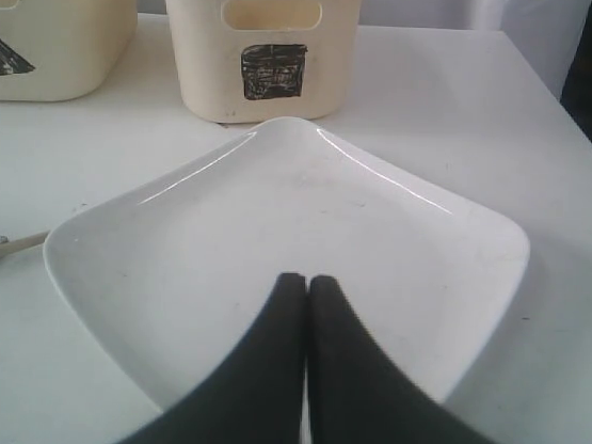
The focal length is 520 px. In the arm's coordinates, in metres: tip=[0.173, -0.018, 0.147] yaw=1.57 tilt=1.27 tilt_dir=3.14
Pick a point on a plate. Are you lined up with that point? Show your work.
Plate: at (287, 202)
Where the gripper would land if it went straight down: below the picture
Offset right in the picture ≈ -0.010 m
Offset up in the picture ≈ 0.233 m
Picture right, in the arm's axes = (cos(yaw), sin(yaw)) = (cos(1.57), sin(1.57)) = (0.001, 1.000)
Picture up, in the arm's axes = (-sin(yaw), cos(yaw)) = (-1.000, 0.001)
Move = offset right × picture right + offset up × picture up = -0.010 × (0.001, 1.000) + 0.233 × (-1.000, 0.001) = (-0.233, -0.010) m
Target = tip + move = (0.173, -0.018) + (-0.233, -0.010) = (-0.060, -0.028) m
Distance to move = √((-0.233)² + (-0.010)²) = 0.233 m
Lined up (within 0.02 m)? 0.233 ≥ 0.02, so no
